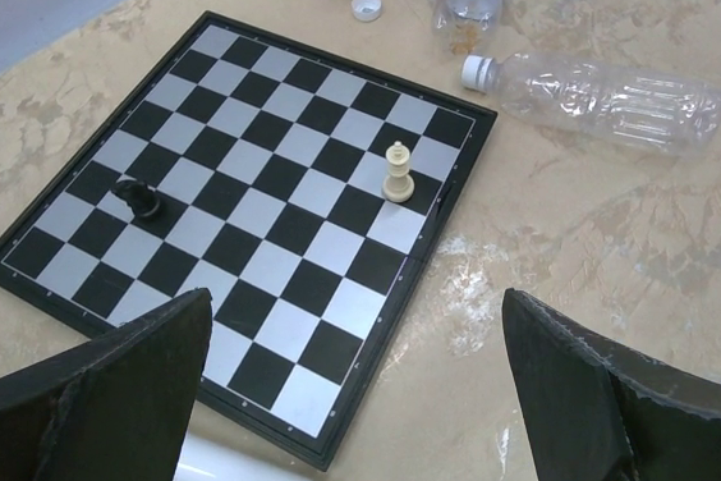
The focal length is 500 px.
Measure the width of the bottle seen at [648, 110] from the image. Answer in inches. About 2.3 in across.
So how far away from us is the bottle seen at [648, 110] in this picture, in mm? 395 mm, roughly.
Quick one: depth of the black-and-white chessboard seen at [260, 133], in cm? Estimated at 43.4 cm.
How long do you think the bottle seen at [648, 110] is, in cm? About 21.0 cm, I think.
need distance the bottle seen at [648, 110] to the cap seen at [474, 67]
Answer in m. It's about 0.150 m.
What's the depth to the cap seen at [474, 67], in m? I'd estimate 0.454 m.
